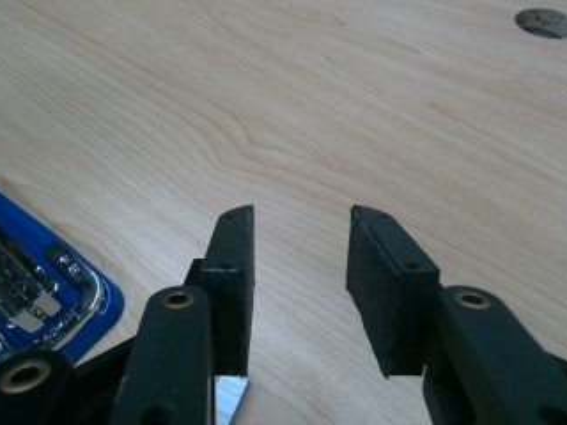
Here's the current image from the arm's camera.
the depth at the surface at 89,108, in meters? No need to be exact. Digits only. 0.27
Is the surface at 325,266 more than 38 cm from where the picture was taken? No
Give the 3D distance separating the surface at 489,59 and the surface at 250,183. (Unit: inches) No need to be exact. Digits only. 9
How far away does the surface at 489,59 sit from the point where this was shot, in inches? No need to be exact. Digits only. 12
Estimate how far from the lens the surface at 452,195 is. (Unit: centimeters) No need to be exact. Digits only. 22
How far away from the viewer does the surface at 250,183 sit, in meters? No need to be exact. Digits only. 0.23
